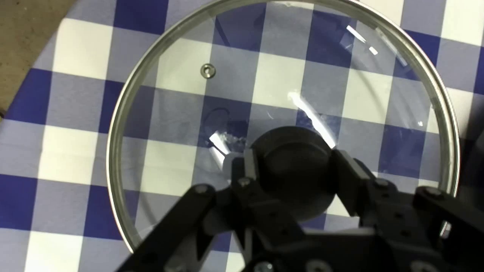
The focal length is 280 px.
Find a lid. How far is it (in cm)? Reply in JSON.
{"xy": [261, 66], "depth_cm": 23.8}
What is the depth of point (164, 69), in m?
0.23
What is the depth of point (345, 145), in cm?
24.8
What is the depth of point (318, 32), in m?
0.23
